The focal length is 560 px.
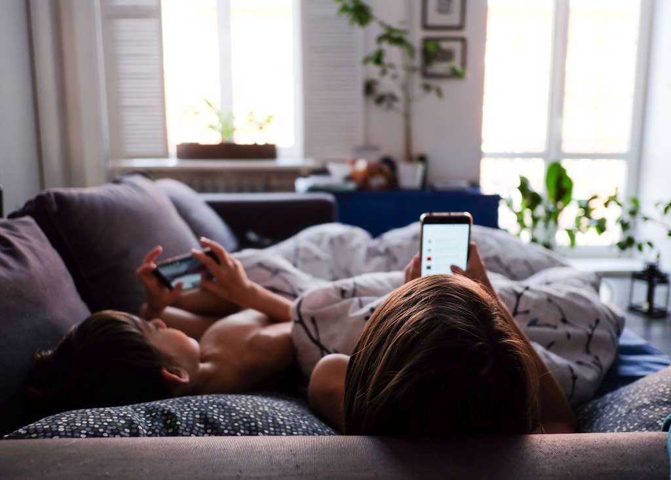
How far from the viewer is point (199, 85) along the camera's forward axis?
3572mm

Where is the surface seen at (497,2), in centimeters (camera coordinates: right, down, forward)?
(111, -163, 386)

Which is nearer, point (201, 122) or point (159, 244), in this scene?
point (159, 244)

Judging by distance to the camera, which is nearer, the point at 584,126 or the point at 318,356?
the point at 318,356

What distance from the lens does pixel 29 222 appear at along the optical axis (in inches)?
43.6

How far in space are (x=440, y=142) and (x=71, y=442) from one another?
3345mm

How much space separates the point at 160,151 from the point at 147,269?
232 cm

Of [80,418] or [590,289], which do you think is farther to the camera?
[590,289]

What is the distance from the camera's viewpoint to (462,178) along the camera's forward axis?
366 cm

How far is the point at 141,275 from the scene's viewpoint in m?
1.27

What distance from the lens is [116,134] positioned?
3.37 meters

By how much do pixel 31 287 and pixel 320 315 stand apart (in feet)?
1.70

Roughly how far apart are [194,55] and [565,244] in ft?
9.48

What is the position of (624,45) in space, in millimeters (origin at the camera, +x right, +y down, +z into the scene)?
(2039, -1372, 3967)

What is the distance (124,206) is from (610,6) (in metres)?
3.81

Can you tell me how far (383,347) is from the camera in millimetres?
581

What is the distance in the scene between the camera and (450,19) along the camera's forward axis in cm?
345

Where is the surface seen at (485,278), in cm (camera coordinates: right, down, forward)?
(28, 7, 104)

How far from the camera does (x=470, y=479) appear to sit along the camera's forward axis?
18.0 inches

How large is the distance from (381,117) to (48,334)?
287 cm

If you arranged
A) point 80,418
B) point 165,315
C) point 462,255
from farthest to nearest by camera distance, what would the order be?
1. point 165,315
2. point 462,255
3. point 80,418

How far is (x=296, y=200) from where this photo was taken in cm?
242

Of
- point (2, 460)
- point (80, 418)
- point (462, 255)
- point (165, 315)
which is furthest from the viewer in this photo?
point (165, 315)
